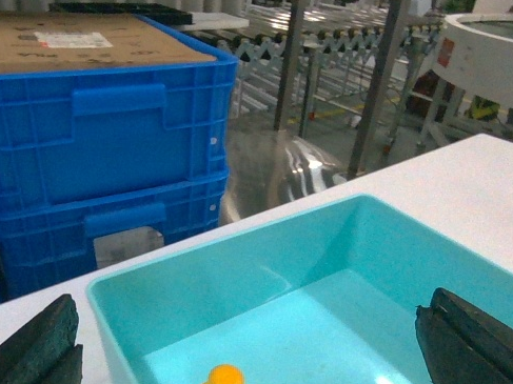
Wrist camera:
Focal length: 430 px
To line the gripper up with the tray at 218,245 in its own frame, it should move 0.5 centimetres to the left and 15.3 centimetres down.
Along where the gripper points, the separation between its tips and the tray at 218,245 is 23.1 centimetres.
